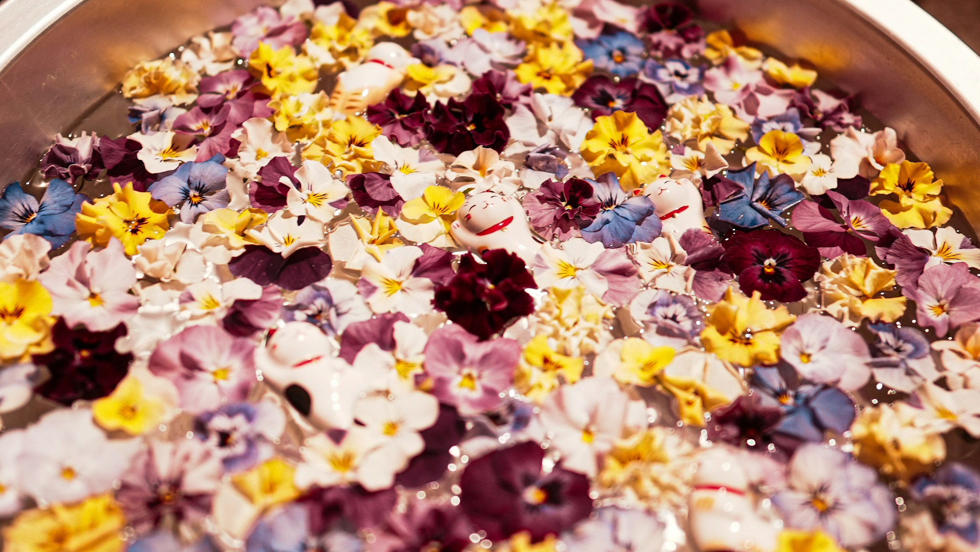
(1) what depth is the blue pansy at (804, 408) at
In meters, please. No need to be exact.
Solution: 0.36 m
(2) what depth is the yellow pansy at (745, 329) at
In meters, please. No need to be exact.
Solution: 0.38 m
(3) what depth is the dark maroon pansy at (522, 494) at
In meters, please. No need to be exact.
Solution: 0.34 m
